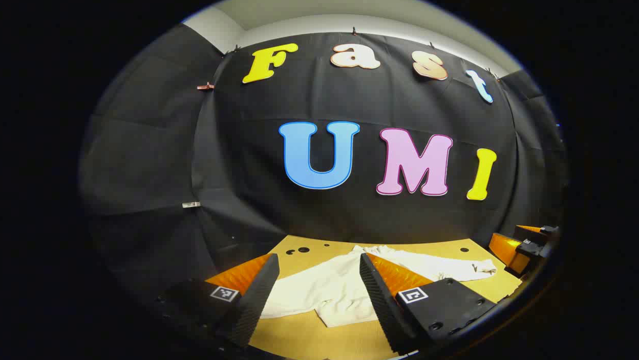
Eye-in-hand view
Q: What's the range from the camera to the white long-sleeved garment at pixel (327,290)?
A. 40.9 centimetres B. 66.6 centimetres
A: A
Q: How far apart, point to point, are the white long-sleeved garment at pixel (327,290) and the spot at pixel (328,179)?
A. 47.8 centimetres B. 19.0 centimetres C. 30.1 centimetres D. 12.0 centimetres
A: A
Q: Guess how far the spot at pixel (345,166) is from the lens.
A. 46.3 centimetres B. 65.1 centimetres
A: B
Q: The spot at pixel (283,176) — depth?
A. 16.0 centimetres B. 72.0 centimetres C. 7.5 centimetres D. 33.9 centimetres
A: B
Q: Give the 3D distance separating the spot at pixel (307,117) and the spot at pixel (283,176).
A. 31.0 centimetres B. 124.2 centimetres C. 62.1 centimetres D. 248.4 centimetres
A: A
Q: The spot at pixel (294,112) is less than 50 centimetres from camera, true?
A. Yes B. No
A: B
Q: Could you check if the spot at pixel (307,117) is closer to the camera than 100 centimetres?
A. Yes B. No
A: A
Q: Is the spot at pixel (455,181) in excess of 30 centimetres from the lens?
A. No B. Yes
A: B
